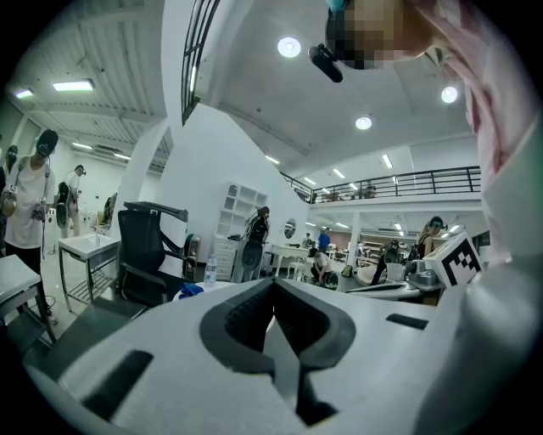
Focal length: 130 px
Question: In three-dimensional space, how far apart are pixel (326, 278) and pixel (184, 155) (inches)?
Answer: About 159.7in.

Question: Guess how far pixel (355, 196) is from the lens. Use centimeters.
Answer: About 505.3cm.

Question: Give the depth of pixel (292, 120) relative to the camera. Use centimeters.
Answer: About 488.7cm.

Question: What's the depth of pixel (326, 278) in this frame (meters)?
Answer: About 2.607m.

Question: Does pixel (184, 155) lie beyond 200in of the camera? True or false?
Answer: False.

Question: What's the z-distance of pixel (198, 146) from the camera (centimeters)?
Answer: About 232.0cm.

